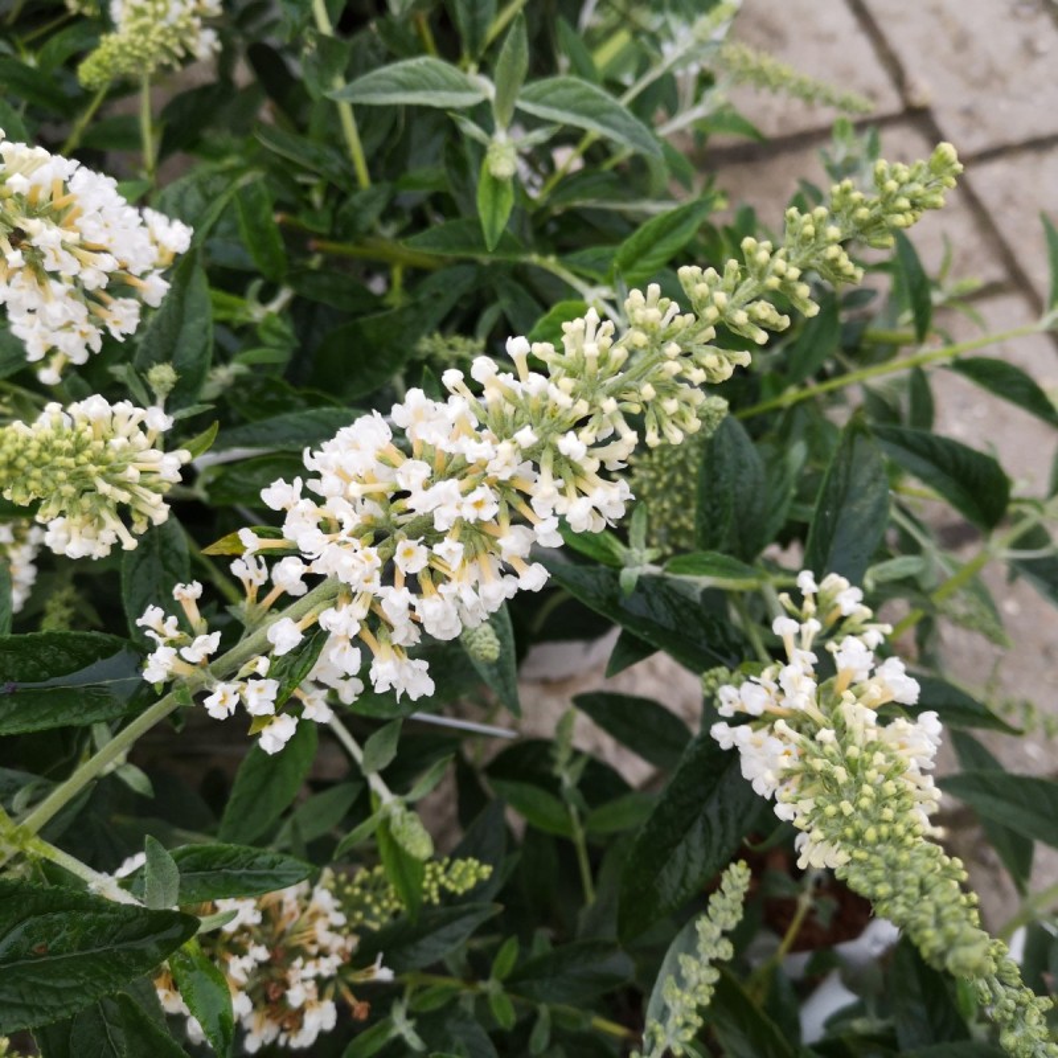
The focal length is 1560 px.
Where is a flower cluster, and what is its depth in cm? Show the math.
Pixel: (504, 470)
Edges: (206, 681), (947, 152)
Size in pixels = √((947 − 206)² + (681 − 152)²) = 910 px
Physical size ≈ 16.2 cm
Depth = focal length × physical size ÷ size in pixels = 1560 × 16.2 ÷ 910 = 27.8 cm
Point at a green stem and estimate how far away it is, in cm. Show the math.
Pixel: (167, 709)
Edges: (0, 860), (331, 579)
Size in pixels = √((331 − 0)² + (860 − 579)²) = 434 px
Physical size ≈ 8.3 cm
Depth = focal length × physical size ÷ size in pixels = 1560 × 8.3 ÷ 434 = 29.8 cm
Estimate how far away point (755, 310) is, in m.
0.274
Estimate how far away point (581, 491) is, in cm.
28.3
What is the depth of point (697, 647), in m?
0.355
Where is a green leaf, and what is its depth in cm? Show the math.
Pixel: (687, 835)
Edges: (623, 938), (734, 755)
Size in pixels = √((734 − 623)² + (938 − 755)²) = 214 px
Physical size ≈ 4.8 cm
Depth = focal length × physical size ÷ size in pixels = 1560 × 4.8 ÷ 214 = 35.0 cm
